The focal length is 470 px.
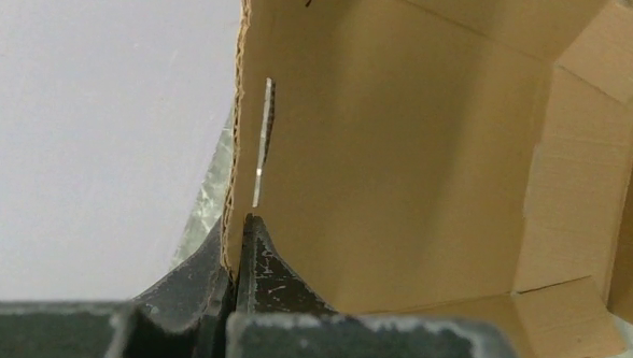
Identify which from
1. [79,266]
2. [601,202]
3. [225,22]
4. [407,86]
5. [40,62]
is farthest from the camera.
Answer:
[225,22]

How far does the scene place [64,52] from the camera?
447 millimetres

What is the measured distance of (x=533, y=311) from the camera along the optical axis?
0.336 meters

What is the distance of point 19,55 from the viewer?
1.368 ft

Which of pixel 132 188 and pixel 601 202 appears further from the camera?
pixel 132 188

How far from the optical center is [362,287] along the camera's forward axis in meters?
0.246

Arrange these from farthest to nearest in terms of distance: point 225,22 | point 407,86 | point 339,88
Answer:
point 225,22 > point 407,86 > point 339,88

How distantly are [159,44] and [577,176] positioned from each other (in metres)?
0.437

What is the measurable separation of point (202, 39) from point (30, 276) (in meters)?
0.349

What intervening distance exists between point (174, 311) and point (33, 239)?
0.507 meters

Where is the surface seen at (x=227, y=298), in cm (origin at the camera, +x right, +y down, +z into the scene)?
(-1.6, 2.2, 8.4)

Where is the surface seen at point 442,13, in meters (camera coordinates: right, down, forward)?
(0.067, -0.089, 0.255)

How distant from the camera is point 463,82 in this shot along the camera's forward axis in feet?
0.907

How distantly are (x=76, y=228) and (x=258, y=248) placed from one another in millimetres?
493

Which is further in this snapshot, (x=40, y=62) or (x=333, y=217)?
(x=40, y=62)

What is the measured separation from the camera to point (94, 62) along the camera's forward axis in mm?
475

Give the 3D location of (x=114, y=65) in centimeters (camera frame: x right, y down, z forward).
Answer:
(-22.5, -12.7, 49.3)

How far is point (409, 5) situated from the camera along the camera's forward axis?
9.47 inches

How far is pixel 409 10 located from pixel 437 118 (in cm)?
6.2

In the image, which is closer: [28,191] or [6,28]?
[6,28]

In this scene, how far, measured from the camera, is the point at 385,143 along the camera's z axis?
24.7cm

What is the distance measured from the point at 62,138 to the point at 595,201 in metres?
0.488

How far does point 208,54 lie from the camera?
1.909 ft
